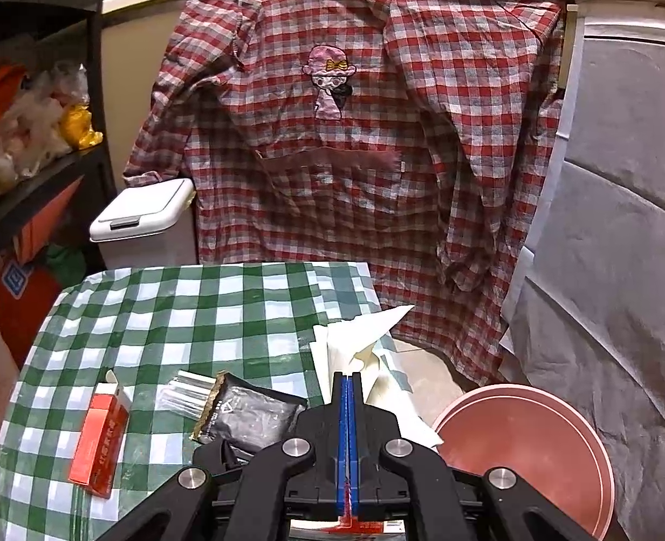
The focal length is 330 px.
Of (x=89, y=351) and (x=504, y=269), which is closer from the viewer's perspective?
(x=89, y=351)

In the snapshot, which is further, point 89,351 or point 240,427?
point 89,351

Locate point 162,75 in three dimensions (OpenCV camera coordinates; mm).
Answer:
(-364, -422, 550)

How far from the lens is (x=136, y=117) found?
0.61m

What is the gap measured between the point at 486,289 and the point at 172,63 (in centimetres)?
79.2

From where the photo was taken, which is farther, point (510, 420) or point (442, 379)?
point (442, 379)

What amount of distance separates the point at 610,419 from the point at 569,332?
0.14 meters

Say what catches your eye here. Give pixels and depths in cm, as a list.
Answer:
- plaid shirt (358,136): 59.7 cm

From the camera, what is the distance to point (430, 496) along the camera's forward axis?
0.06 meters

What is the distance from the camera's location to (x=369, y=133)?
58.9 cm

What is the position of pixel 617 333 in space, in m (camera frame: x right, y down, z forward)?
(0.344, 0.068, 0.286)

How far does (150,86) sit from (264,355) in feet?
2.16

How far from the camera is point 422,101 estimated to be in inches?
18.32

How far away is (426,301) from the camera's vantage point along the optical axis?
70.8 centimetres

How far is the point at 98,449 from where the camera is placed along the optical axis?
0.19 meters

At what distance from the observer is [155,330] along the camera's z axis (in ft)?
1.16

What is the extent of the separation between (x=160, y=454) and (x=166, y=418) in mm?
38

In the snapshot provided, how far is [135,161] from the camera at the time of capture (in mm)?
648
